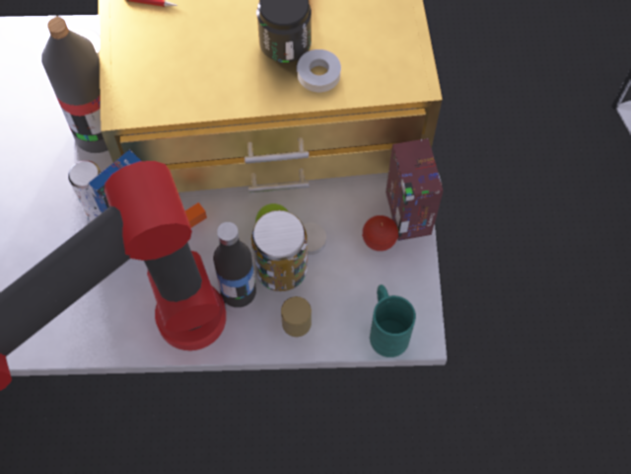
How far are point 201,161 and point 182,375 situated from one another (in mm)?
1041

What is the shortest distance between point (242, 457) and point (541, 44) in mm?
1555

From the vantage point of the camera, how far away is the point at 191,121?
4.884 feet

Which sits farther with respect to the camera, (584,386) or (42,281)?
(584,386)

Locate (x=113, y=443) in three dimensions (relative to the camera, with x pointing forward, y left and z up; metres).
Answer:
(2.424, 0.512, -0.525)

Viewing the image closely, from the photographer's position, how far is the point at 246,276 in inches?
58.83

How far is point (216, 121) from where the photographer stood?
1494 mm

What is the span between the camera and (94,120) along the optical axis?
1.626m

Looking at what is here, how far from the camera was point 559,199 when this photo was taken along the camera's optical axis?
2.727m

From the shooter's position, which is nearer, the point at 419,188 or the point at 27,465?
the point at 419,188

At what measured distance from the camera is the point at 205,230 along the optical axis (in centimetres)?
165.0

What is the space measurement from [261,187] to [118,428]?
1087mm

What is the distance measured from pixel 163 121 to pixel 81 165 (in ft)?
0.553

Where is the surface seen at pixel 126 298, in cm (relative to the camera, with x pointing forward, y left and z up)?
(159.6, 31.6, -10.3)

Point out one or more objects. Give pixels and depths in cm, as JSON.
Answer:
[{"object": "bottle", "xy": [75, 82], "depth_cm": 151.9}, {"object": "box", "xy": [413, 189], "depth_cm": 150.0}]

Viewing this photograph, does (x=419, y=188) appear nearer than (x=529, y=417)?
Yes

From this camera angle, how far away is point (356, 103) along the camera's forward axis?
150.4 centimetres

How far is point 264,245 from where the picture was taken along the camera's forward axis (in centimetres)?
148.6
